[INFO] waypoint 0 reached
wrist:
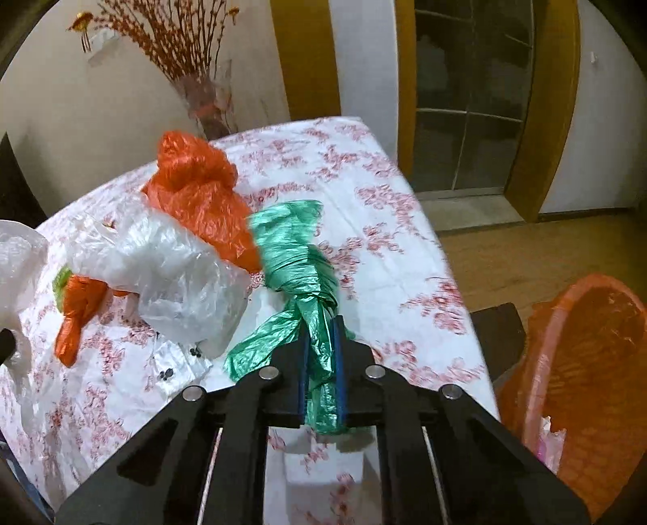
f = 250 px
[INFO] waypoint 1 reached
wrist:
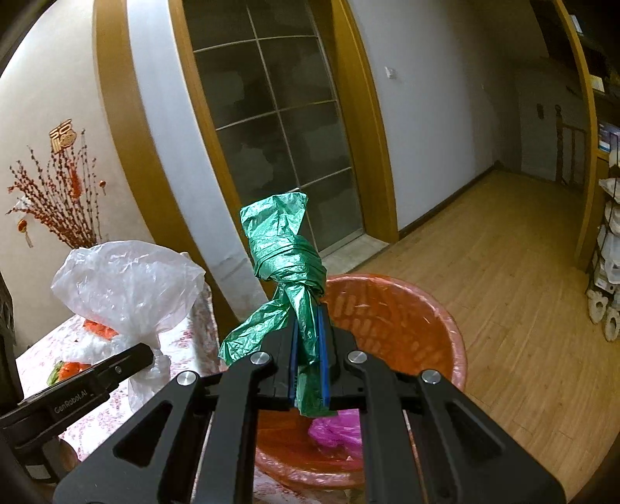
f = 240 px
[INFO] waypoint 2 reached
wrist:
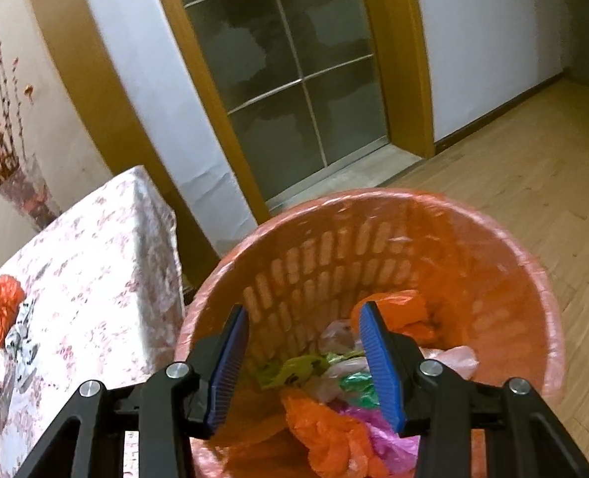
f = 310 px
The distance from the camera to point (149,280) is three hundred eight millimetres.
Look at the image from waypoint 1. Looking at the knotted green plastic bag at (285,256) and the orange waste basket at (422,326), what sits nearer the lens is the knotted green plastic bag.
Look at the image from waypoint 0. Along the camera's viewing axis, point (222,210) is one hundred seventy-two millimetres out.
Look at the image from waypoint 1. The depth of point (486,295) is one thousand fifty millimetres.
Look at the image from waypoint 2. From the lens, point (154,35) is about six hundred ninety-two millimetres away.
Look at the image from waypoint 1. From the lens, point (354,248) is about one thousand seven hundred ninety millimetres away.
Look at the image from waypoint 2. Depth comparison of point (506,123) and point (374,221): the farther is point (506,123).
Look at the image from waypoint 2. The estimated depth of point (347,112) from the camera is one thousand five hundred seven millimetres.
